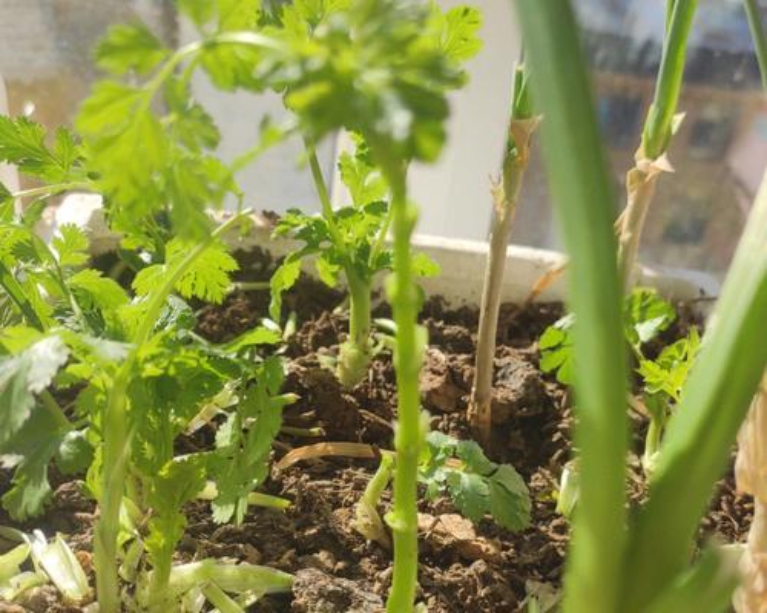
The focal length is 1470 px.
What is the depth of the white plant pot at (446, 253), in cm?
45.6
